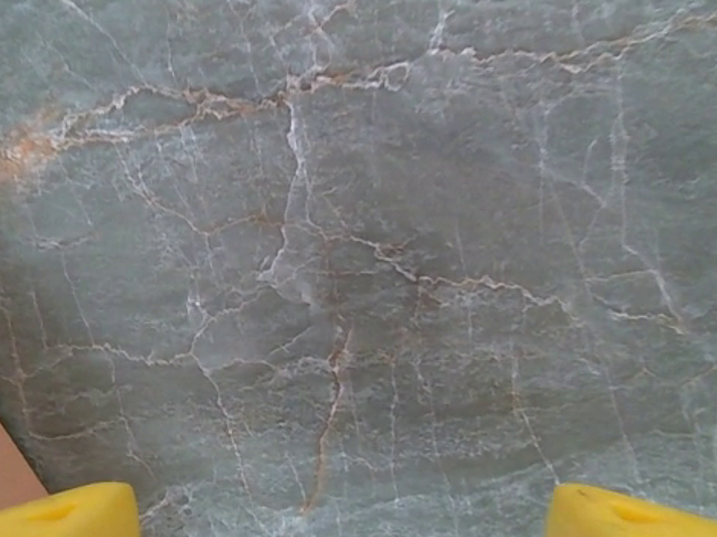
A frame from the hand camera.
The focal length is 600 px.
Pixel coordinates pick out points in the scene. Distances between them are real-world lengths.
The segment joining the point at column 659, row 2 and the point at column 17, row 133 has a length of 144mm.
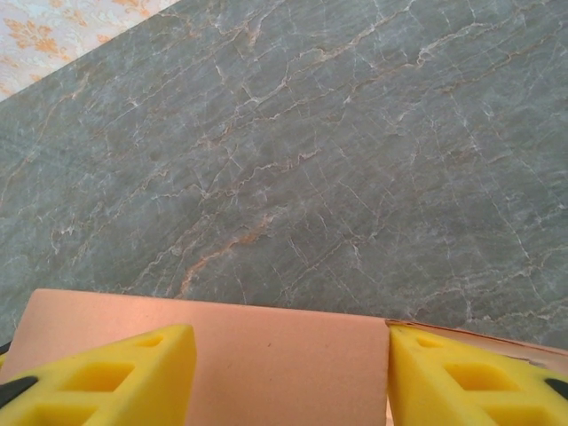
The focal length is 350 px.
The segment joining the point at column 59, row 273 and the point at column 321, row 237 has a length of 268mm.
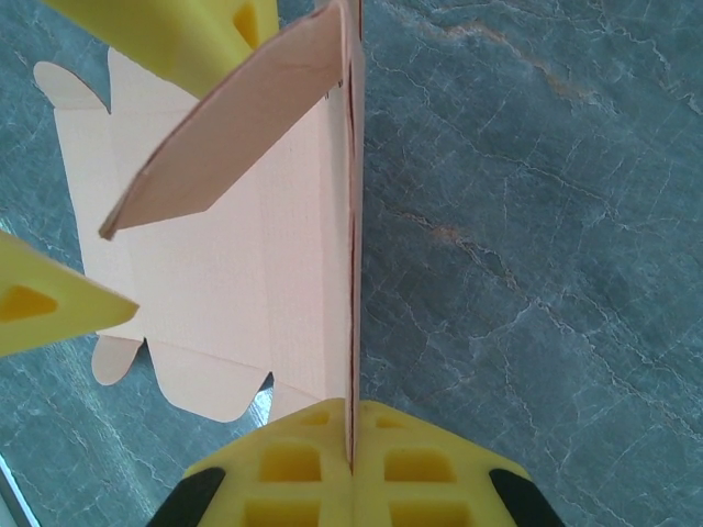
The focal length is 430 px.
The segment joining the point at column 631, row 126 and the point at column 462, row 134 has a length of 87mm.
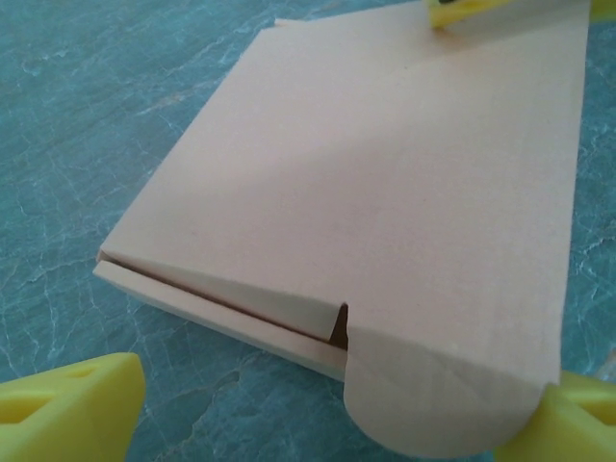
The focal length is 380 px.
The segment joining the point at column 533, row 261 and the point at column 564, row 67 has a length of 71mm.
